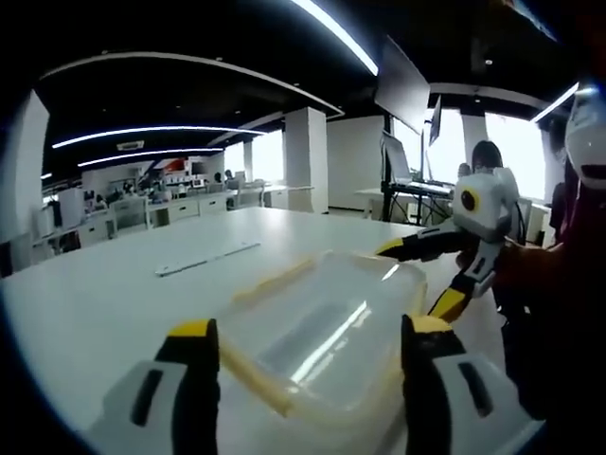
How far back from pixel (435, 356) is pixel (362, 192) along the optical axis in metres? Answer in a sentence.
Pixel (362, 192) sits 2.10 m further back.
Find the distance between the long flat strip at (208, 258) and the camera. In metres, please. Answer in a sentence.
The depth is 0.45 m.
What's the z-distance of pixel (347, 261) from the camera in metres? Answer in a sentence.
The depth is 0.25 m.
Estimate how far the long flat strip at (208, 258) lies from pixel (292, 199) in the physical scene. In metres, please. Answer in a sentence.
My estimate is 3.99 m.
